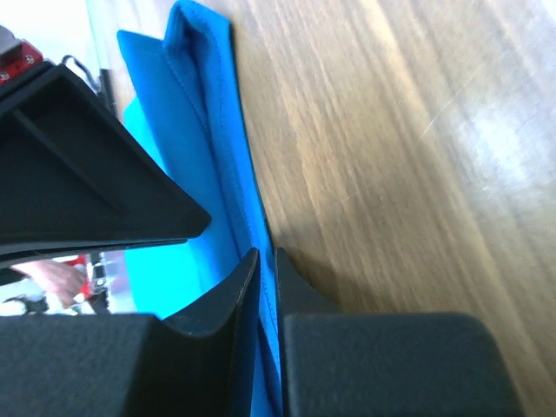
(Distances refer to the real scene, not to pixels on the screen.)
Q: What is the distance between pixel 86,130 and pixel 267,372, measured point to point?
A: I'd say 13.0 centimetres.
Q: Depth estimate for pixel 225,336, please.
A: Maybe 6.3 centimetres.
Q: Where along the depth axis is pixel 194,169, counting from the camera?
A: It's about 16.6 centimetres away.
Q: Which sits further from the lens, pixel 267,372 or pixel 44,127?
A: Pixel 267,372, it's more distant.
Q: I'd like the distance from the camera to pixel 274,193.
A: Around 14.9 centimetres.
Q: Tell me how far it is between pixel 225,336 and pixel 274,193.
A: 9.2 centimetres or so.
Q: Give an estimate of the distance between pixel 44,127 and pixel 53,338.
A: Around 11.2 centimetres, point to point.
